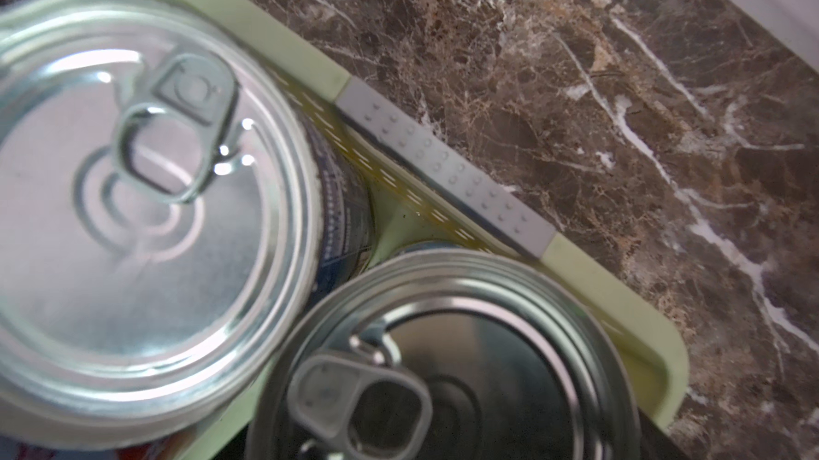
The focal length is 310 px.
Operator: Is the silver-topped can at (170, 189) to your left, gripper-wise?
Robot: yes
